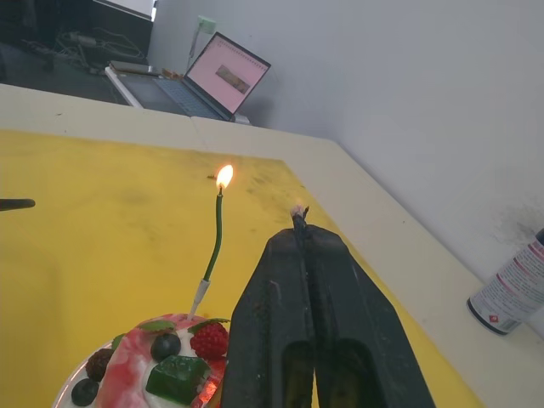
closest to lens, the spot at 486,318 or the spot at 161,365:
the spot at 161,365
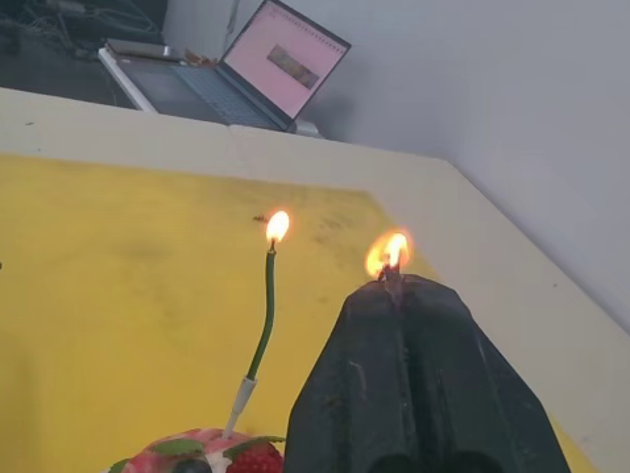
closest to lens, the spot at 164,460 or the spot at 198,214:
the spot at 164,460
